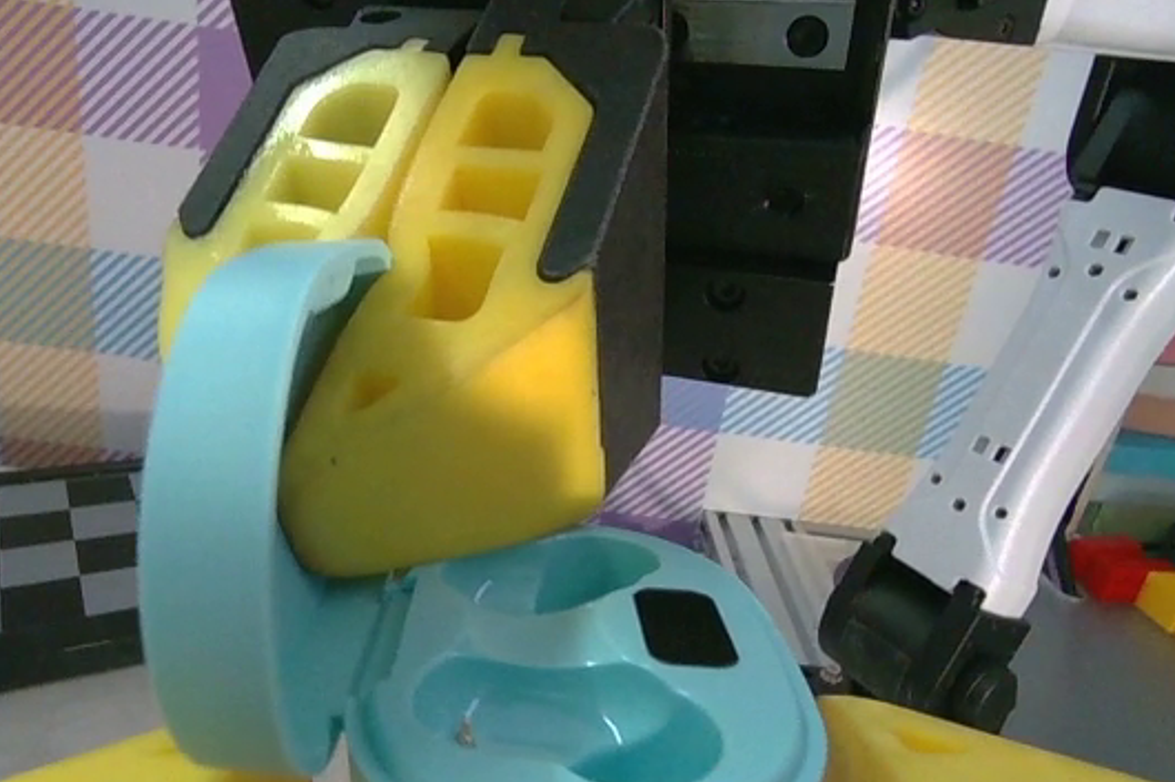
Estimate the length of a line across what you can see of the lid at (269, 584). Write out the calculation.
Actual size ≈ 4.0 cm
Edges: (257, 248), (277, 771)
Size in the image = √((277 − 257)² + (771 − 248)²) = 523 px
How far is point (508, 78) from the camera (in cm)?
10.1
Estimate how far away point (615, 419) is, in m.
0.10
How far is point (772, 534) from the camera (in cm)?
74.6
